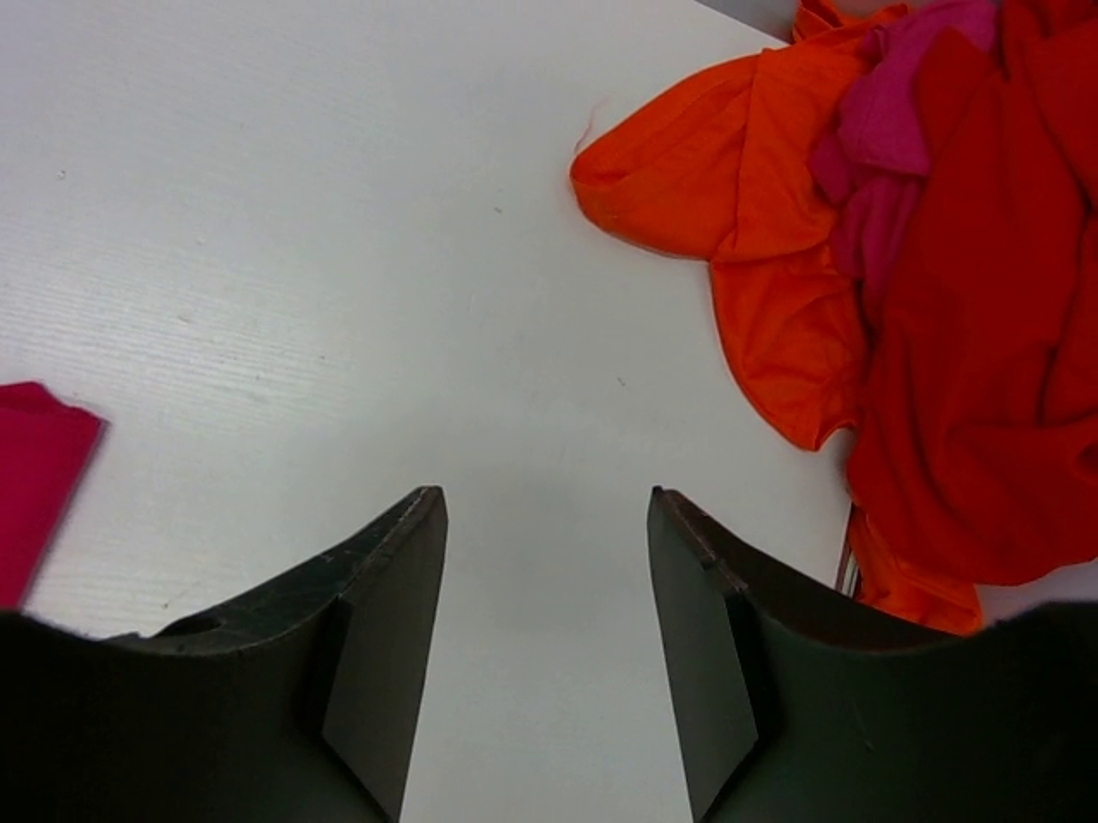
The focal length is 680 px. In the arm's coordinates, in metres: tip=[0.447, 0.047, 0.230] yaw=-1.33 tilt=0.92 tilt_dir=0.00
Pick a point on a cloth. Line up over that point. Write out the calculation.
Cloth: at (973, 462)
Going straight down, the gripper lands at: (424, 458)
Gap right in the image ≈ 0.285 m
Gap up in the image ≈ -0.003 m
Image right, in the arm's axes = (cos(yaw), sin(yaw)) = (cos(-1.33), sin(-1.33)) = (0.238, -0.971)
Image up, in the arm's axes = (-sin(yaw), cos(yaw)) = (0.971, 0.238)
Move = gap right × image right + gap up × image up = 0.285 × (0.238, -0.971) + (-0.003) × (0.971, 0.238) = (0.065, -0.277) m
Goal = tip + move = (0.447, 0.047) + (0.065, -0.277) = (0.512, -0.230) m
Distance to move = √(0.065² + (-0.277)²) = 0.285 m
Lined up to begin with (within 0.02 m)? 0.285 ≥ 0.02, so no
